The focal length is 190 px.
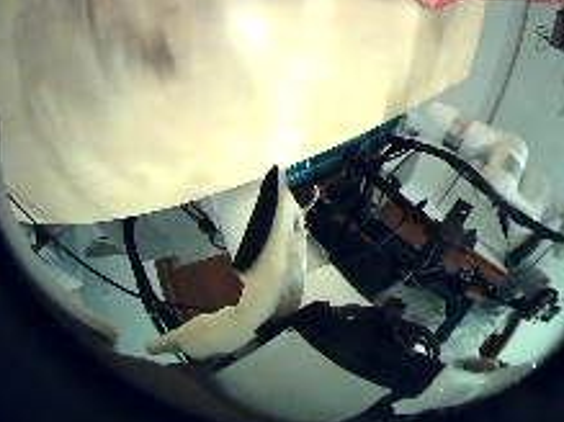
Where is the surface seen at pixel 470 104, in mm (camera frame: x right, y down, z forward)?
(1100, -442, 715)

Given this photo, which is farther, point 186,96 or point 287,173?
point 287,173

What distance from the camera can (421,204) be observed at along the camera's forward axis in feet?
1.05

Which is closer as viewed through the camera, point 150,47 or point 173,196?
point 150,47

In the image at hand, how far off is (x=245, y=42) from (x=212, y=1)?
0.134ft

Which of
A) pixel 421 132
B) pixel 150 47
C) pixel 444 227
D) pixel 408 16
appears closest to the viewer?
pixel 150 47

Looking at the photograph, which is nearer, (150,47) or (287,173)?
(150,47)

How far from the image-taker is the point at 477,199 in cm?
110.2

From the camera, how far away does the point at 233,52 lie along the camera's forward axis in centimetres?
11.2

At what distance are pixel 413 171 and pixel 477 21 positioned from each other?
133.0cm

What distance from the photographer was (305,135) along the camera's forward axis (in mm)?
221

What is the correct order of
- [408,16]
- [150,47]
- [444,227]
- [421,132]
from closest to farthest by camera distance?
[150,47], [408,16], [444,227], [421,132]

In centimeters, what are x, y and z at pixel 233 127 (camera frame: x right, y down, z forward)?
(-4.7, -7.1, 17.1)

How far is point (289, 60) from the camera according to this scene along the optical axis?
5.24 inches

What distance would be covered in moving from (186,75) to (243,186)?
16.0 cm

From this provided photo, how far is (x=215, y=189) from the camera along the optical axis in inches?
9.10

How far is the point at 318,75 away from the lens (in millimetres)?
158

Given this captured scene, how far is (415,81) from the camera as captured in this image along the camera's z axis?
0.808 feet

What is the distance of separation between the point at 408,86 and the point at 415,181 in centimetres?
153.5

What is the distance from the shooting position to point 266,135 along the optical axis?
0.20 metres

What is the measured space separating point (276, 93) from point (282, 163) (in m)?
0.10

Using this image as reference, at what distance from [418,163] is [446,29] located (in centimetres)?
139.1

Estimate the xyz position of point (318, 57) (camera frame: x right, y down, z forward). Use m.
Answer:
(0.031, -0.137, 0.140)
